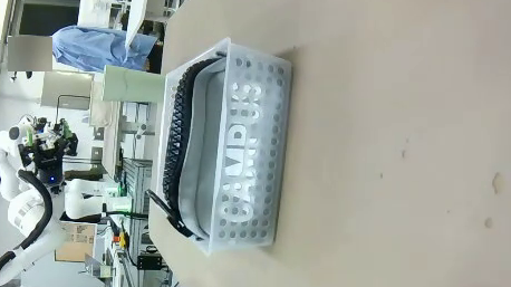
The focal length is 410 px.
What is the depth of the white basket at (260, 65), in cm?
38.8
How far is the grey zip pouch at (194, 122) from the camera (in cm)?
42.8
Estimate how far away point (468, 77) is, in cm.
19.5
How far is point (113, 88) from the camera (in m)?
0.83
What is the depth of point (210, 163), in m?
0.42
